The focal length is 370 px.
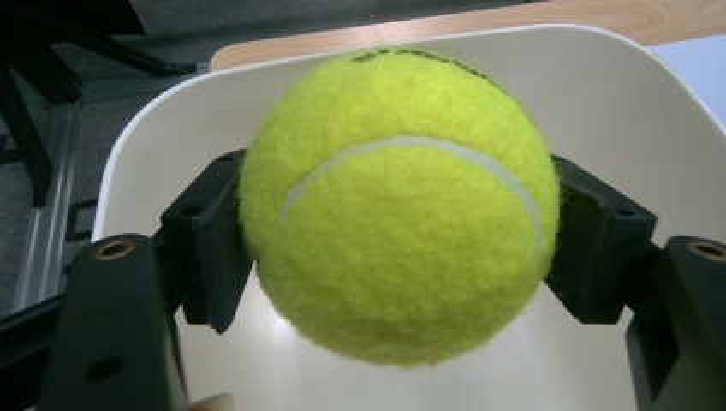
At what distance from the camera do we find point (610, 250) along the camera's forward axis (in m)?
0.078

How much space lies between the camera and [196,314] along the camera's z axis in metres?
0.084

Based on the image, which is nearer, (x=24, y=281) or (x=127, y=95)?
(x=24, y=281)

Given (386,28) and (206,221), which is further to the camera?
(386,28)

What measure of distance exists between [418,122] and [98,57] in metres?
1.552

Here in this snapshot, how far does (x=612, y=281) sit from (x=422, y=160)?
0.053m

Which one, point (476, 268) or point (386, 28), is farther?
point (386, 28)

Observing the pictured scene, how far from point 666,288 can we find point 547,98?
0.111 m

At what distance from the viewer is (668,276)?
0.067 meters

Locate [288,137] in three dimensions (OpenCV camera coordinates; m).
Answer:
(-0.015, -0.013, 0.073)

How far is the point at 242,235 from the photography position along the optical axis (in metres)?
0.090

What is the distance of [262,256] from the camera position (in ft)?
0.267

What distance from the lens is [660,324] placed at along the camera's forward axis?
71mm

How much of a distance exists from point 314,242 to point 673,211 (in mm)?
132

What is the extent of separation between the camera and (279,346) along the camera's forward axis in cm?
21.6

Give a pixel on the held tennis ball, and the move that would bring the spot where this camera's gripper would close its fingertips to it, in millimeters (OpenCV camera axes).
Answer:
[398, 201], offset (2, 4, -43)

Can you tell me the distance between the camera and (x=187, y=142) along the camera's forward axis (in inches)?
5.31

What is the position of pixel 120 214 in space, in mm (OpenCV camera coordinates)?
(-76, 3, 116)
